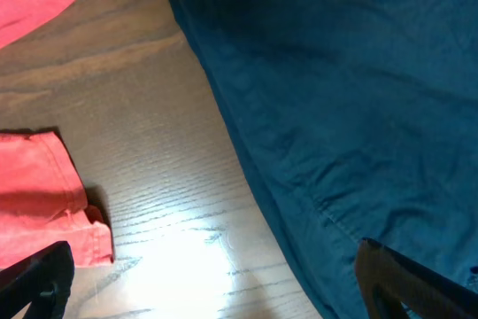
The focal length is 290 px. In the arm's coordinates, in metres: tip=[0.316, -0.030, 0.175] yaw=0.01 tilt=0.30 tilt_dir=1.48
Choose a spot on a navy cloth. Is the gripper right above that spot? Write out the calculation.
Navy cloth: pixel (352, 80)
Going straight down, the gripper lands at: (206, 169)
Offset right in the image ≈ 0.127 m
Offset up in the image ≈ 0.084 m
Image right, in the arm's axes = (cos(yaw), sin(yaw)) = (cos(0.01), sin(0.01)) = (1.000, 0.010)
Image up, in the arm's axes = (-sin(yaw), cos(yaw)) = (-0.010, 1.000)
Move = offset right * image right + offset up * image up = 0.127 * (1.000, 0.010) + 0.084 * (-0.010, 1.000) = (0.126, 0.085) m
New position = tip + move = (0.316, -0.030) + (0.126, 0.085) = (0.442, 0.055) m
Distance to move = sqrt(0.126^2 + 0.085^2) = 0.152 m
Lined up (within 0.02 m)? 0.152 >= 0.02, so no
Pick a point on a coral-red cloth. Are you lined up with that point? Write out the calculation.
Coral-red cloth: pixel (8, 196)
Going straight down, the gripper lands at: (206, 169)
Offset right in the image ≈ -0.194 m
Offset up in the image ≈ -0.027 m
Image right, in the arm's axes = (cos(yaw), sin(yaw)) = (cos(0.01), sin(0.01)) = (1.000, 0.010)
Image up, in the arm's axes = (-sin(yaw), cos(yaw)) = (-0.010, 1.000)
Move = offset right * image right + offset up * image up = -0.194 * (1.000, 0.010) + (-0.027) * (-0.010, 1.000) = (-0.194, -0.029) m
New position = tip + move = (0.316, -0.030) + (-0.194, -0.029) = (0.122, -0.059) m
Distance to move = sqrt((-0.194)^2 + (-0.029)^2) = 0.196 m
Lined up (within 0.02 m)? 0.196 >= 0.02, so no
